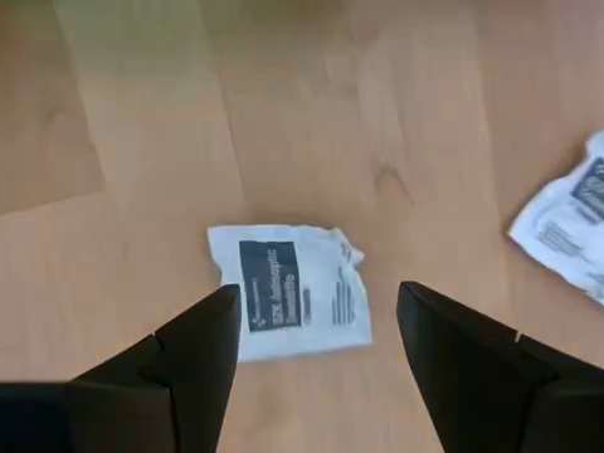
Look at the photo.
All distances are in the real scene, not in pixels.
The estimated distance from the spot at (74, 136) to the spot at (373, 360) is 139 millimetres.
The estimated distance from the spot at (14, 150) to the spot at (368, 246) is 130 millimetres.
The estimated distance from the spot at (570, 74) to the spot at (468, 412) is 148 millimetres.
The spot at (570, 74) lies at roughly 164 millimetres from the camera.
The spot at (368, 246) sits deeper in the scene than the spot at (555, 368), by 94 millimetres.
